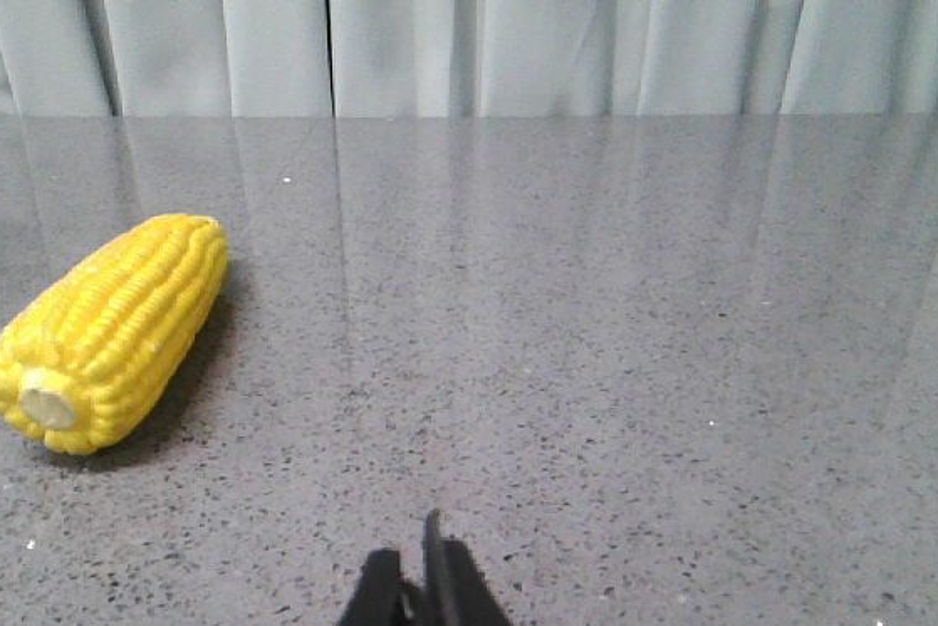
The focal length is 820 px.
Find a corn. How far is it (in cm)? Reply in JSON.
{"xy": [108, 331], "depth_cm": 26.3}
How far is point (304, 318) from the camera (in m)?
0.375
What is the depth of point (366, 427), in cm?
29.3
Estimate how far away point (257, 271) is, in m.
0.425
